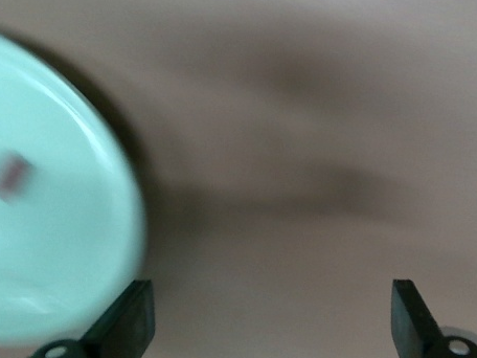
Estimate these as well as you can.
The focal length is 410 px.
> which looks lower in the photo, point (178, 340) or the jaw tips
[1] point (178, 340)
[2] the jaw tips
1
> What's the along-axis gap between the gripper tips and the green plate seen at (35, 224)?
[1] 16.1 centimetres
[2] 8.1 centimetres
2
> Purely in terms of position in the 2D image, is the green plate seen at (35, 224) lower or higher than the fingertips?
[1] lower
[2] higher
2
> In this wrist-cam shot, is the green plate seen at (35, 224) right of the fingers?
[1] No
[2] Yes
1
